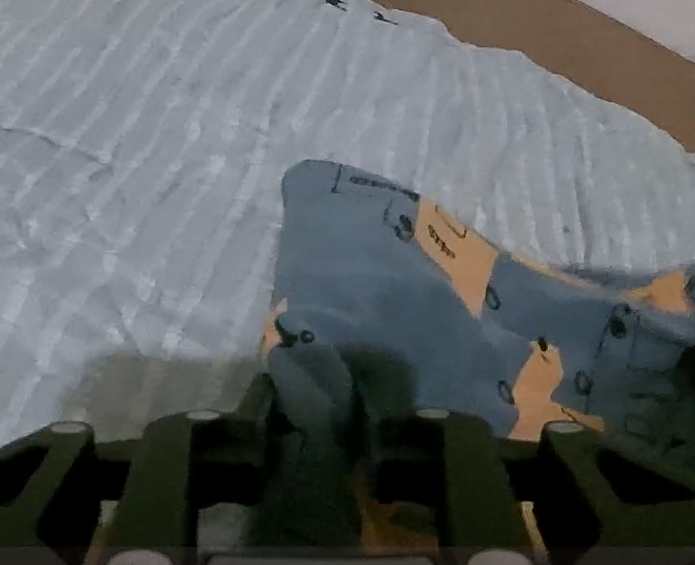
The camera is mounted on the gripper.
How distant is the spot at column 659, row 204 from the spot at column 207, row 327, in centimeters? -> 34.1 centimetres.
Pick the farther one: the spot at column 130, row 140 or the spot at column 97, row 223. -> The spot at column 130, row 140.
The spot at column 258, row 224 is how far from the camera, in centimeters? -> 27.2 centimetres.
